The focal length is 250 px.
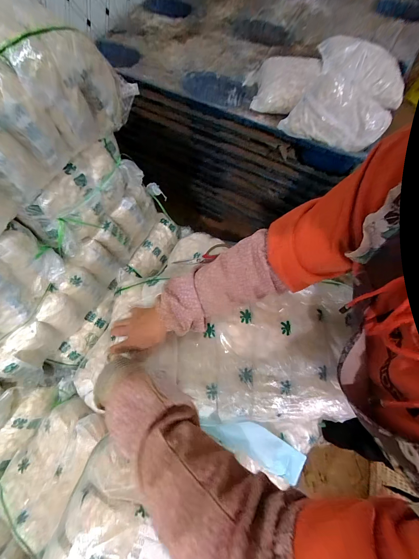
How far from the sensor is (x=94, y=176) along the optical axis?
538mm

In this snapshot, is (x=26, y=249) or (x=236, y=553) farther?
(x=26, y=249)

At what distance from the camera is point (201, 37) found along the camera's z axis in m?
1.020

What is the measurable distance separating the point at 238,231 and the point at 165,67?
0.762 metres

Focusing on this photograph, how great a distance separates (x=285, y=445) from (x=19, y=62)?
84.3 cm

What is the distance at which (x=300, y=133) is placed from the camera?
0.800 m

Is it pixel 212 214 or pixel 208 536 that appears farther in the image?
pixel 212 214

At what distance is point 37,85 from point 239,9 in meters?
1.193

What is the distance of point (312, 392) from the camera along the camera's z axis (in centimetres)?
48.8

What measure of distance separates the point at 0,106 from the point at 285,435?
2.608 ft

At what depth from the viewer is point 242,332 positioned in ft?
1.658

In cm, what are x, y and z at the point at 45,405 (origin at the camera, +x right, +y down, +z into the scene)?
(-42.6, 32.7, 65.9)

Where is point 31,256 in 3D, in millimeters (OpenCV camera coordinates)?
(-342, -45, 486)

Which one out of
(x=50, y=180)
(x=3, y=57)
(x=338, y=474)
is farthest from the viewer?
(x=338, y=474)

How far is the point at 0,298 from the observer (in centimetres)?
47.3

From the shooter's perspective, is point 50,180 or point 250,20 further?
point 250,20

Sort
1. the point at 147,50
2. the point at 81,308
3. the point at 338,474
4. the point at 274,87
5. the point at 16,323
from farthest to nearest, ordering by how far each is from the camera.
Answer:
the point at 338,474
the point at 147,50
the point at 274,87
the point at 81,308
the point at 16,323

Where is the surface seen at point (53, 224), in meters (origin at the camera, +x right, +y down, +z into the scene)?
(-0.321, -0.112, 0.520)

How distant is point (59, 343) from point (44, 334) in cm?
10.0

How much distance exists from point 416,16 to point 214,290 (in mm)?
1470

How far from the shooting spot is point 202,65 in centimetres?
93.9

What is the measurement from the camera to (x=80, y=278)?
603 millimetres

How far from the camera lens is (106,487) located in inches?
16.46
